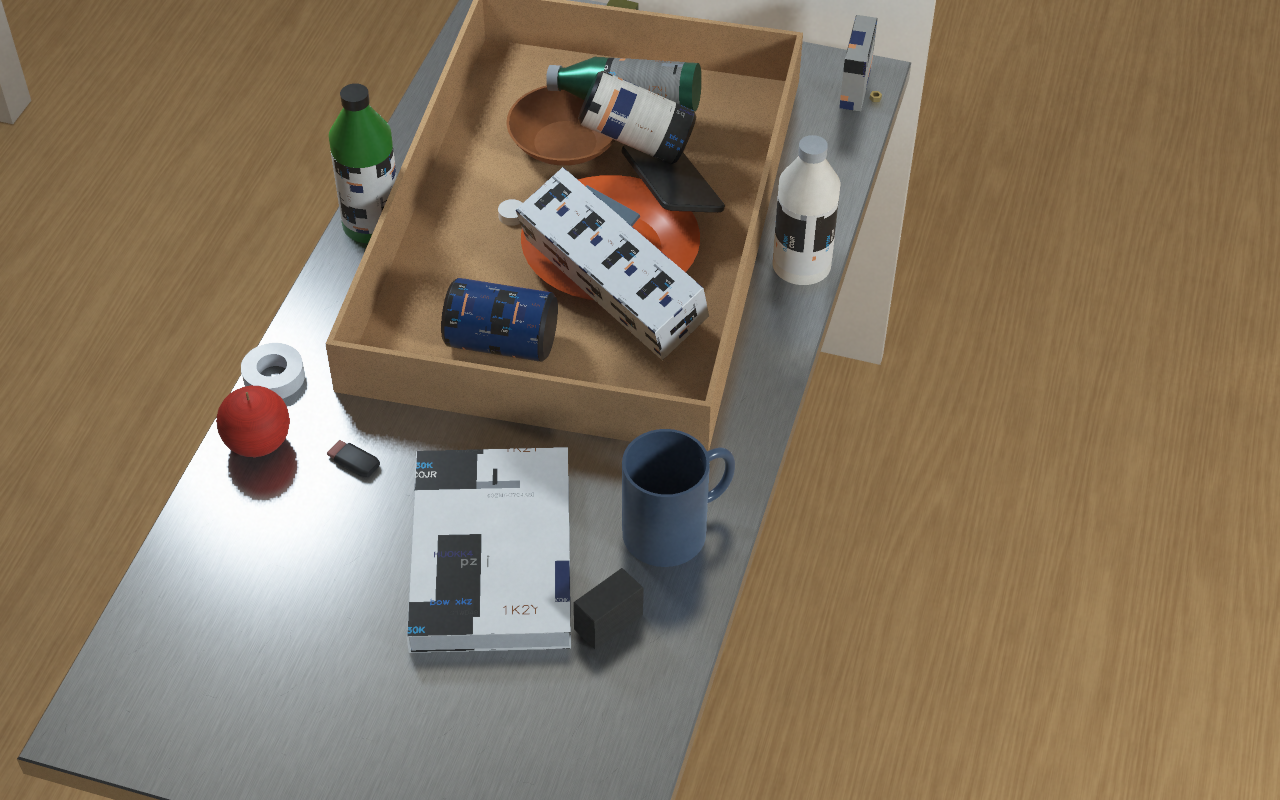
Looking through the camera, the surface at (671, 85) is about 2.22m away.
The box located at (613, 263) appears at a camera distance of 2.03m.
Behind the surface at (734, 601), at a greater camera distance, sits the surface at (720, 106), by 0.47m.
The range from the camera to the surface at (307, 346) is 2.08m.
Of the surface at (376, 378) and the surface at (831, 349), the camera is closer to the surface at (376, 378).
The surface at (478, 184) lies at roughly 2.25m from the camera.
